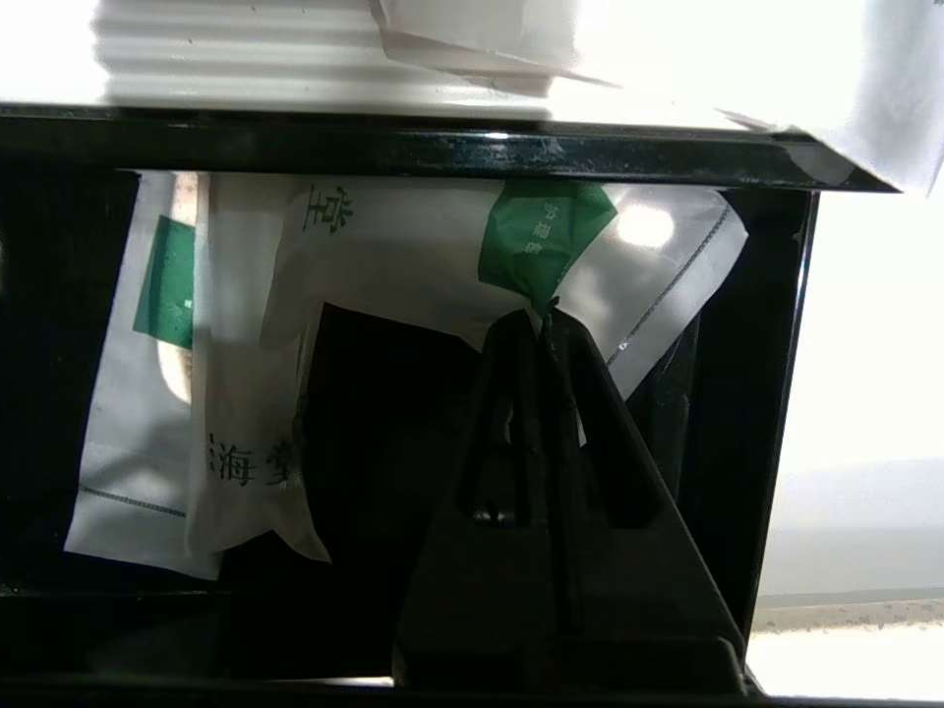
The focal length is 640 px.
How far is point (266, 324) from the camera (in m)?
0.137
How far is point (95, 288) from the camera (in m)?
0.148
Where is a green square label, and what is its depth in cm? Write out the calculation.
Location: (541, 235)
Edges: (494, 204), (580, 256)
Size in the image = √((580 - 494)² + (256 - 204)²) = 100 px
Actual size ≈ 2.0 cm
Distance = focal length × actual size / size in the image = 640 × 2.0 / 100 = 12.8 cm
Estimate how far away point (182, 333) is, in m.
0.149
